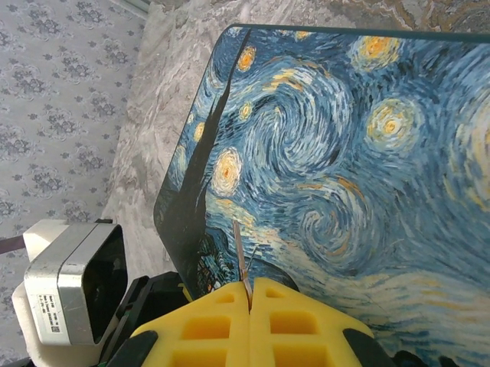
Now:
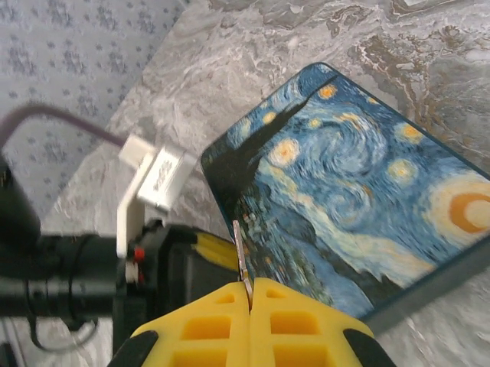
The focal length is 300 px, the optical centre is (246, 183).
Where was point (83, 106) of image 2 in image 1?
[86, 162]
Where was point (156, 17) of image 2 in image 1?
[124, 45]
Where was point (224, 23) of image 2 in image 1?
[178, 22]
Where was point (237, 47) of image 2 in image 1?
[194, 44]
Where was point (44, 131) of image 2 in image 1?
[59, 199]
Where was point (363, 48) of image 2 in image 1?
out of view
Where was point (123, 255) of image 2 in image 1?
out of view
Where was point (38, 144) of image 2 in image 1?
[59, 214]
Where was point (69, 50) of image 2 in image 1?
[51, 114]
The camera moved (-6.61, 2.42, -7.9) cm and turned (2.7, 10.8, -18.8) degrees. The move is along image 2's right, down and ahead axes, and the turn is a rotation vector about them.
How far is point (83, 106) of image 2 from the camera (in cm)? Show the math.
Same point in image 1: (86, 162)
Lens distortion: small
With the camera's turn undone = (86, 162) rotated by (-2.7, -10.8, 18.8) degrees = (22, 108)
Shift in x = 22 - 83 = -61 px
Pixels from centre = 22 - 246 = -224 px
Depth = (focal length * move right - pixels from centre * move ahead) / shift = (300 * (-6.61) - (-224) * (-7.9)) / (-61) = (-1983 - 1769.6) / (-61) = -3752.6 / (-61) = 61.5 cm
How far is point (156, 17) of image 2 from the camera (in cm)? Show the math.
Same point in image 1: (124, 45)
Lens distortion: small
With the camera's turn undone = (124, 45) rotated by (-2.7, -10.8, 18.8) degrees = (111, 8)
Shift in x = 111 - 156 = -45 px
Pixels from centre = 111 - 246 = -135 px
Depth = (focal length * move right - pixels from centre * move ahead) / shift = (300 * (-6.61) - (-135) * (-7.9)) / (-45) = (-1983 - 1066.5) / (-45) = -3049.5 / (-45) = 67.8 cm
